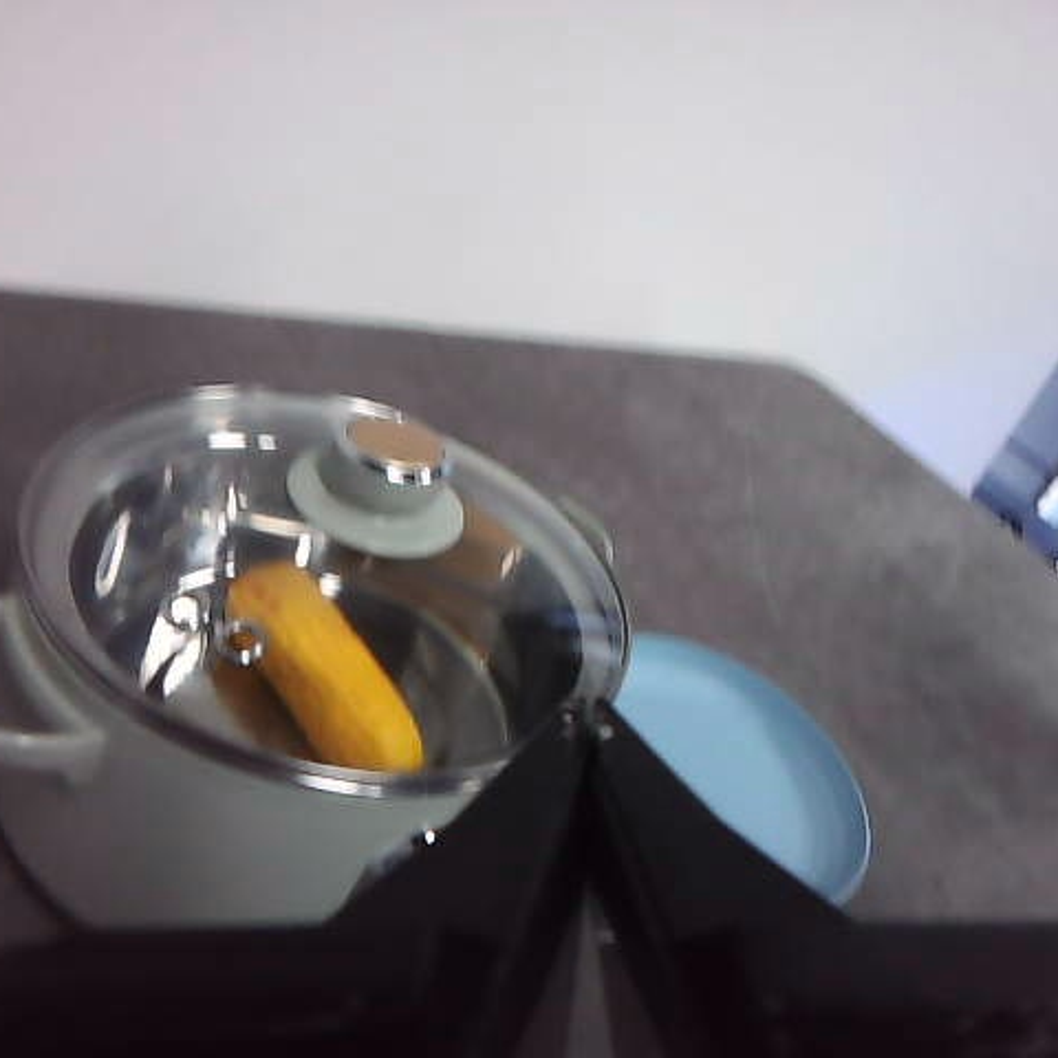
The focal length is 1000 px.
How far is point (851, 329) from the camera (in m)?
1.370
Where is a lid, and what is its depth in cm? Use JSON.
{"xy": [404, 530], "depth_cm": 37.2}
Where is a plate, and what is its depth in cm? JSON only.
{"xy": [737, 739], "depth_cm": 61.9}
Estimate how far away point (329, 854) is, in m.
0.323
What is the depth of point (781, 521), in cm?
90.2
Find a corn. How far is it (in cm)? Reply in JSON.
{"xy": [351, 710], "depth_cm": 41.7}
